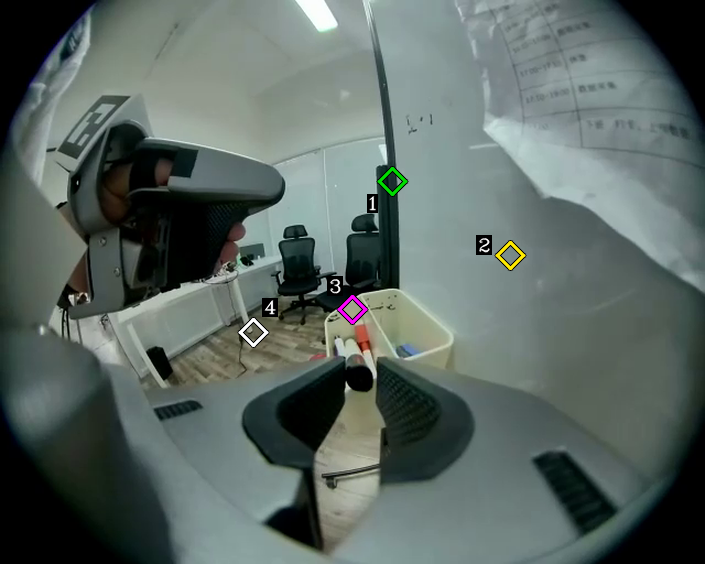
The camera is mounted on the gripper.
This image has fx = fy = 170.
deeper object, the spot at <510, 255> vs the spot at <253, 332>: spot at <253, 332>
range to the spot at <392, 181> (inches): 7.5
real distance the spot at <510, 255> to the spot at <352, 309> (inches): 7.3
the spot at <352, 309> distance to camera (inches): 8.8
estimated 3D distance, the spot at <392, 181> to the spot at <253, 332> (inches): 88.2
